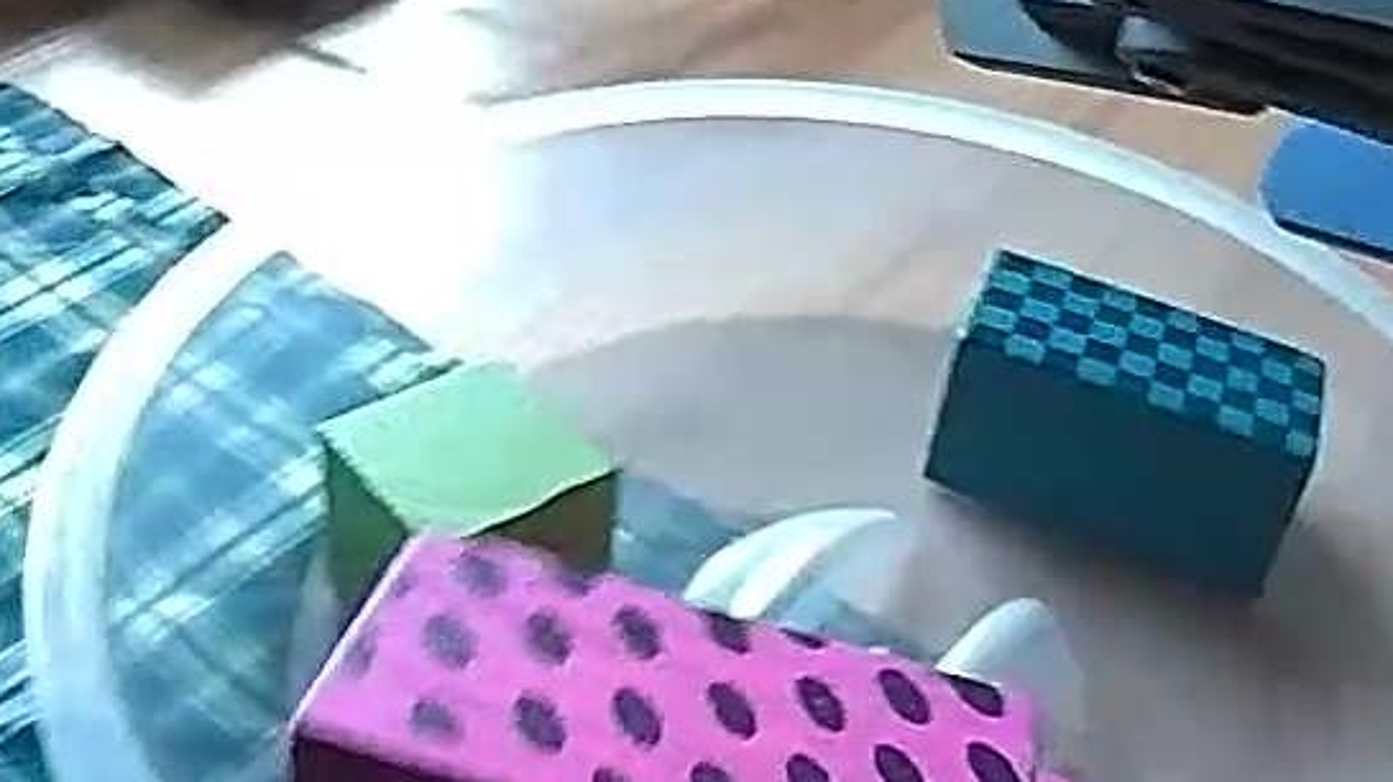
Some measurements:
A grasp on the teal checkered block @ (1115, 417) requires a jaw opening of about 0.040 m.
